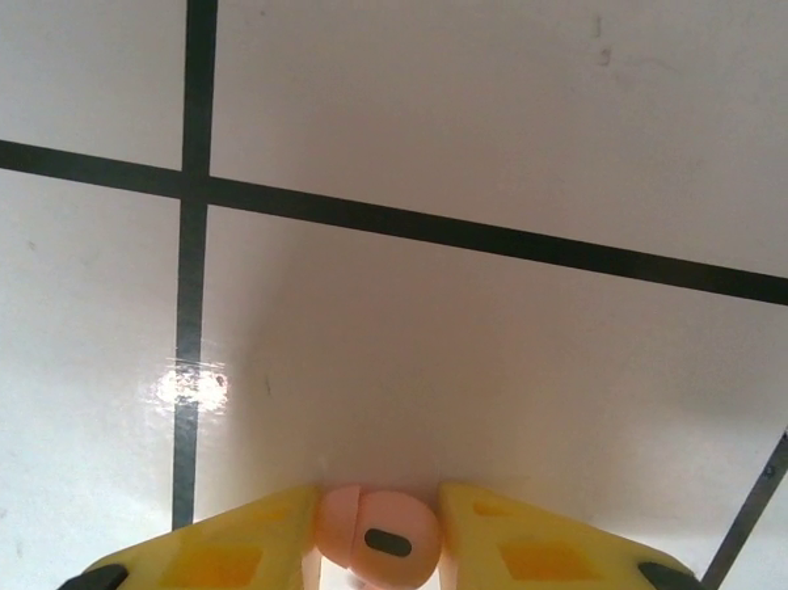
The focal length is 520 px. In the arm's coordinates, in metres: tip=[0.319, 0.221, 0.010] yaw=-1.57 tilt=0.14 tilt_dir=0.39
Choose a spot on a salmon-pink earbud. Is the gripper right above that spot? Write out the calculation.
Salmon-pink earbud: pixel (382, 535)
Going straight down, the gripper lands at: (379, 511)
Offset right in the image ≈ 0.000 m
Offset up in the image ≈ 0.002 m
Image right, in the arm's axes = (cos(yaw), sin(yaw)) = (cos(-1.57), sin(-1.57)) = (0.001, -1.000)
Image up, in the arm's axes = (-sin(yaw), cos(yaw)) = (1.000, 0.001)
Move = offset right * image right + offset up * image up = 0.000 * (0.001, -1.000) + 0.002 * (1.000, 0.001) = (0.002, 0.000) m
New position = tip + move = (0.319, 0.221) + (0.002, 0.000) = (0.321, 0.221) m
Distance to move = sqrt(0.002^2 + 0.000^2) = 0.002 m
Lined up (within 0.02 m)? 0.002 < 0.02, so yes
